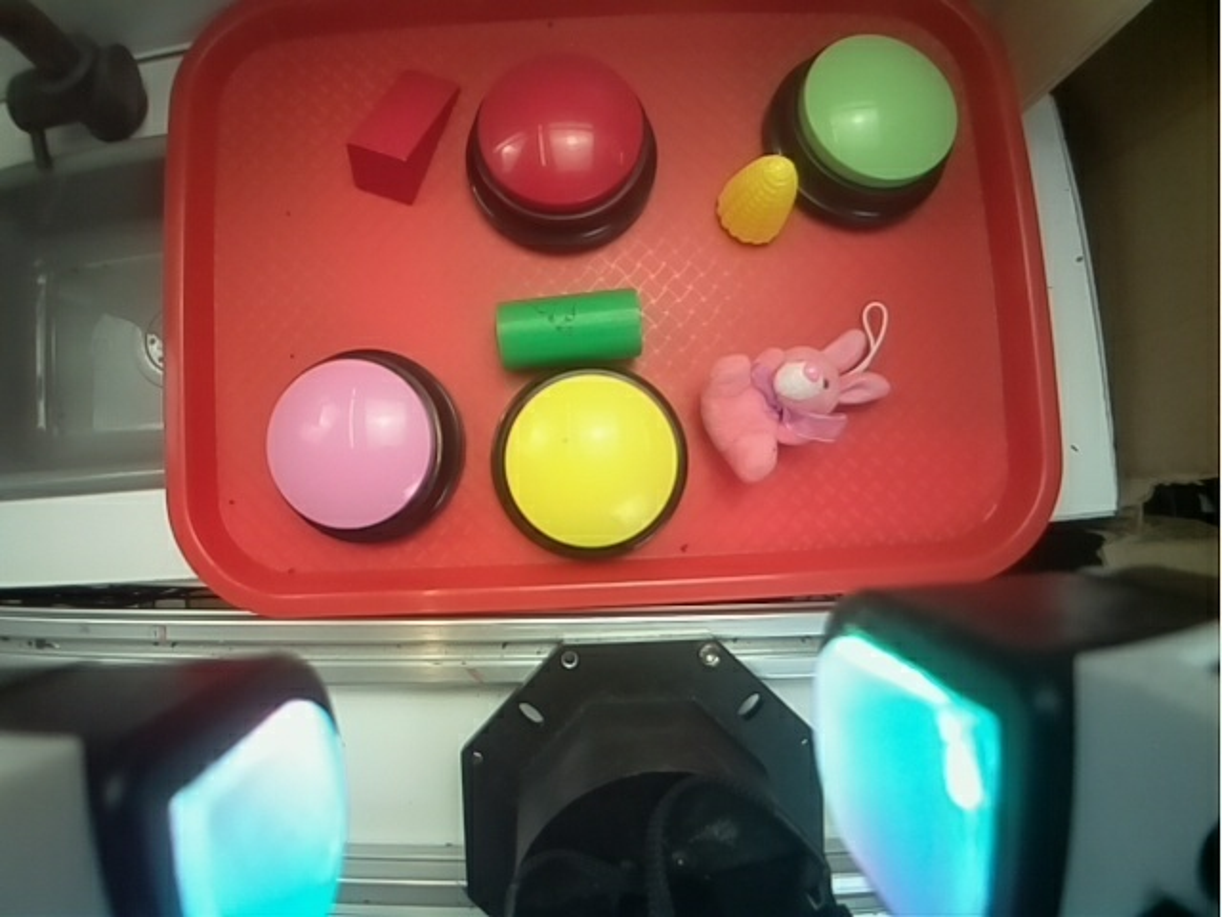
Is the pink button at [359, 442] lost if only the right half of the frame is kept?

yes

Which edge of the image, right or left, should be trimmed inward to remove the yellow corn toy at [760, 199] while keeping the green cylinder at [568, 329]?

right

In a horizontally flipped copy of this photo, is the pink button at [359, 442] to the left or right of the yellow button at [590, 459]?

right

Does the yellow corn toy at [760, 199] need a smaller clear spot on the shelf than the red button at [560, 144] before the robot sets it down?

yes

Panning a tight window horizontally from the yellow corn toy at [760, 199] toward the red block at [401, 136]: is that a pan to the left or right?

left

